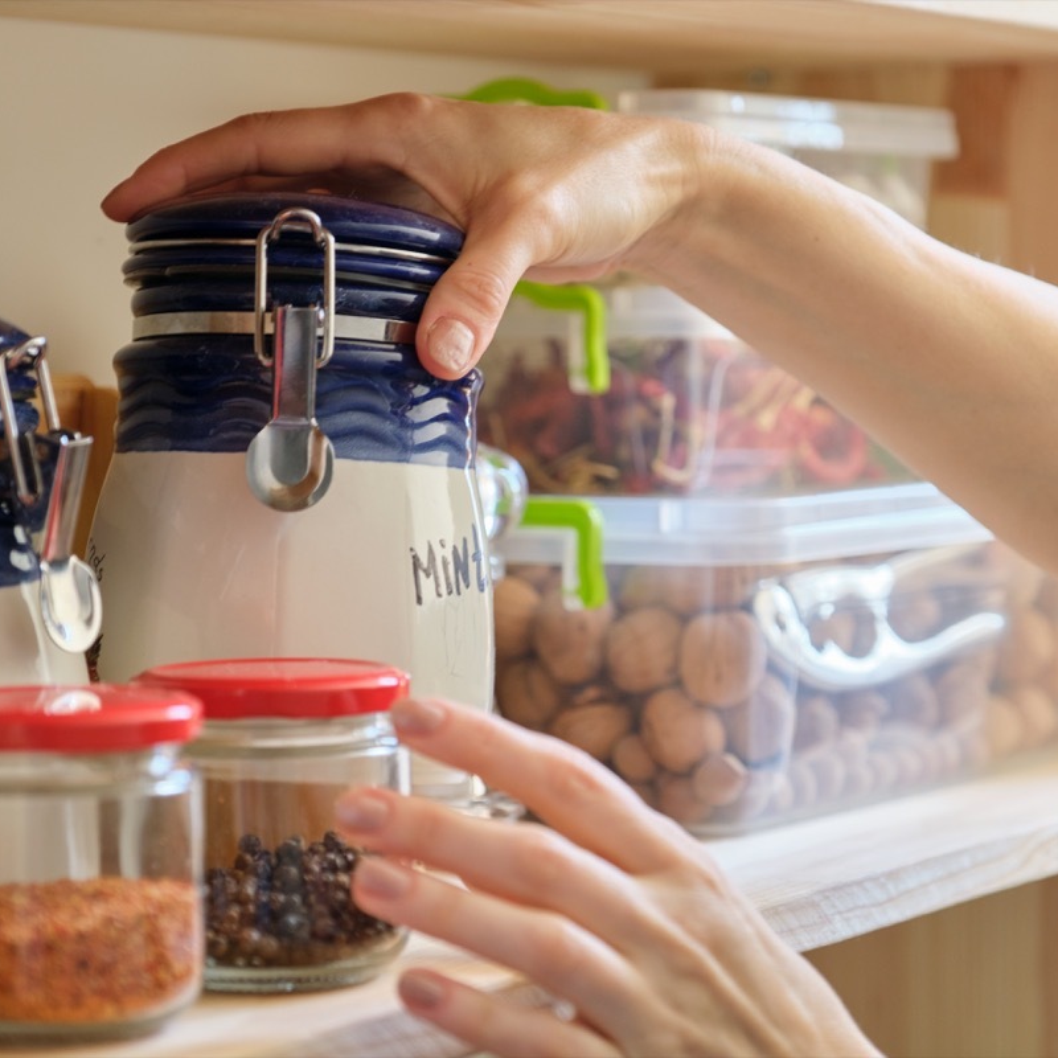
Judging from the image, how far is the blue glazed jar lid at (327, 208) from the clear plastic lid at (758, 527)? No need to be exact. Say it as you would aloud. Thirty-four centimetres.
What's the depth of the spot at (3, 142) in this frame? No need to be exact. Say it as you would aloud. One hundred twenty-one centimetres.
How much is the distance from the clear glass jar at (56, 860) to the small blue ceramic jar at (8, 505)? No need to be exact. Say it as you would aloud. Thirteen centimetres.
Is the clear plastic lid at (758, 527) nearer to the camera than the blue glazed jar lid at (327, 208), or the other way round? The blue glazed jar lid.
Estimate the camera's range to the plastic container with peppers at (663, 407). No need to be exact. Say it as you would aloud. One hundred twenty-nine centimetres.
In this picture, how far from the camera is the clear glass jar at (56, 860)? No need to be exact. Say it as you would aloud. Eighty-five centimetres.
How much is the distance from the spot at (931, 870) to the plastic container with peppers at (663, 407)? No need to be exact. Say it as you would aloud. Twenty-six centimetres.
